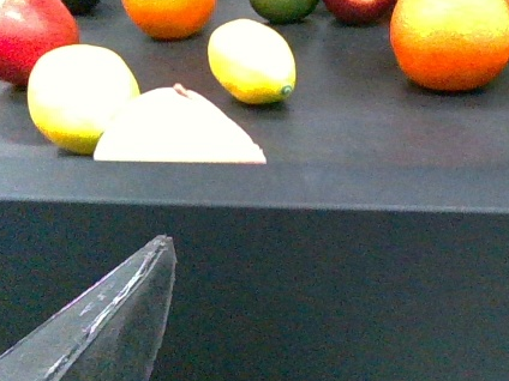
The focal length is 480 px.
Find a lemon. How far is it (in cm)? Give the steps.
Location: (252, 59)
Edges: (208, 62), (294, 62)
Apparent size = 294 - 208 = 86 px
Real size ≈ 6.6 cm
Distance from the camera = focal length * real size / apparent size = 480 * 6.6 / 86 = 36.8 cm
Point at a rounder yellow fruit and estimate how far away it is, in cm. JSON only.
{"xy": [82, 95], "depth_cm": 28.3}
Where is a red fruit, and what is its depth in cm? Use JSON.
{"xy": [10, 34], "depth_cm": 36.1}
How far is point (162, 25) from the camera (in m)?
0.479
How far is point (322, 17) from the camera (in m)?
0.561
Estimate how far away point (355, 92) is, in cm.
38.3
